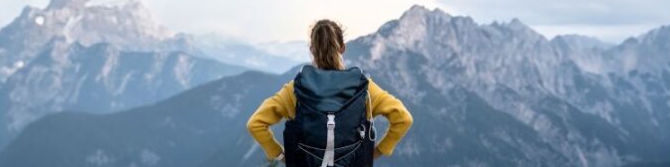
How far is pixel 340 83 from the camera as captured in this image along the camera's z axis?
9.24m

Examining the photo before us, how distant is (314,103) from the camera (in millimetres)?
9208

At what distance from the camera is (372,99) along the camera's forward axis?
958 cm

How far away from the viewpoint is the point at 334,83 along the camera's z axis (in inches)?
365

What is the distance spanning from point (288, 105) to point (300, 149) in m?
0.54

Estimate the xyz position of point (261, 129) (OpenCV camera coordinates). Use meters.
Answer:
(-0.86, 0.55, 9.40)

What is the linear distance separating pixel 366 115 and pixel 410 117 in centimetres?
53

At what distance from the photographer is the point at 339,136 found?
928 centimetres

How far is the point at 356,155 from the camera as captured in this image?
9514mm

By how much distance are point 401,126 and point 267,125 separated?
161cm

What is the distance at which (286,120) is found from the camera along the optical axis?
373 inches

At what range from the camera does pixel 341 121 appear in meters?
9.24

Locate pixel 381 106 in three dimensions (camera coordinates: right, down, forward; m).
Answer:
(0.55, 0.28, 9.56)

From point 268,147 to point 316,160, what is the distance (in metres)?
0.68

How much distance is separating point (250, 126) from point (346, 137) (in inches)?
44.4

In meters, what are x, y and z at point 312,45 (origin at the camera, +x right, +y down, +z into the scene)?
(-0.27, -0.47, 9.77)

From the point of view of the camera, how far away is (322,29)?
969 cm

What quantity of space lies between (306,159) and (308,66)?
1116 mm
